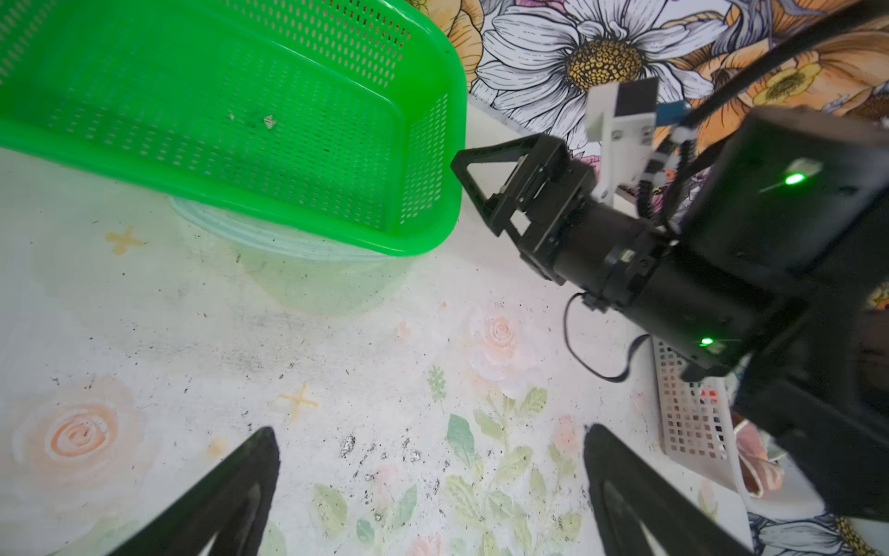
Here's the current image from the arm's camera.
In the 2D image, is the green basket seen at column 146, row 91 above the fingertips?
Yes
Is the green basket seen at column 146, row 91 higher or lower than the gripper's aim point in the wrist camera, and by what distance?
Up 0.09 m
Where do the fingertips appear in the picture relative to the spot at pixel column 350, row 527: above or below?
Above
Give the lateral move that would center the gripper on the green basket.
Left 0.25 m
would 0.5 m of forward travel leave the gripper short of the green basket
No
